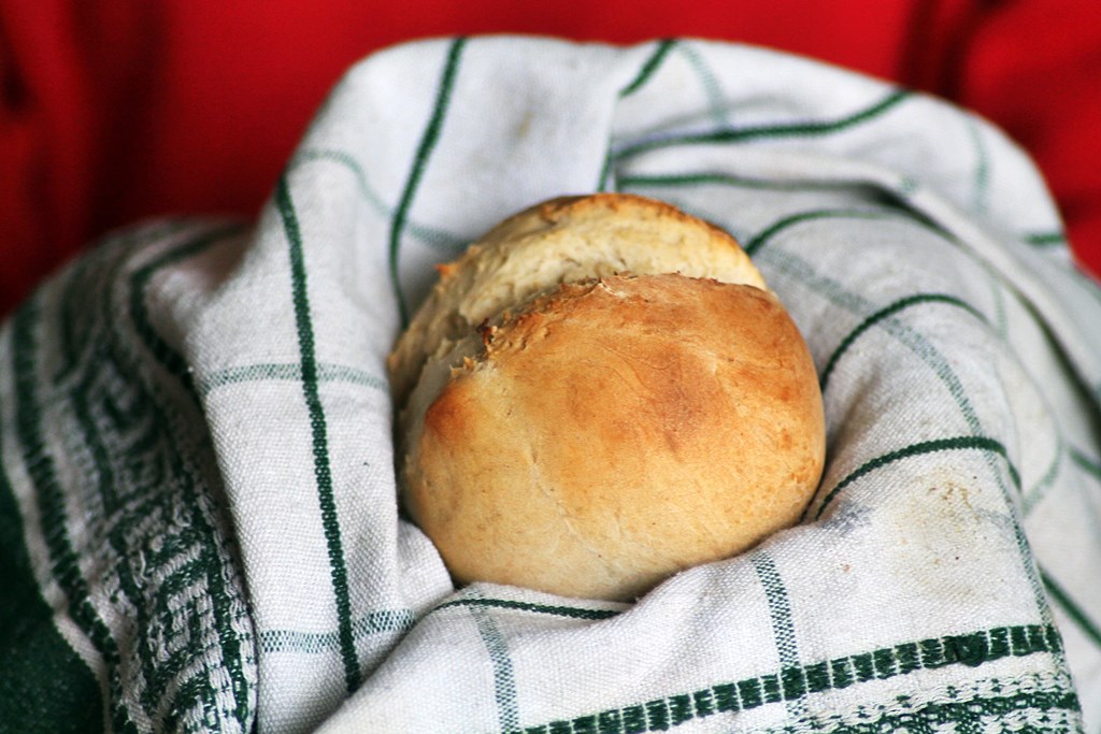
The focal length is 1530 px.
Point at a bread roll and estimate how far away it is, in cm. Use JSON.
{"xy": [604, 403], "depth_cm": 33.2}
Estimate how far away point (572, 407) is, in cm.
33.4
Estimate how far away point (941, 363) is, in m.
0.376
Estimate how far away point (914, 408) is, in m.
0.363
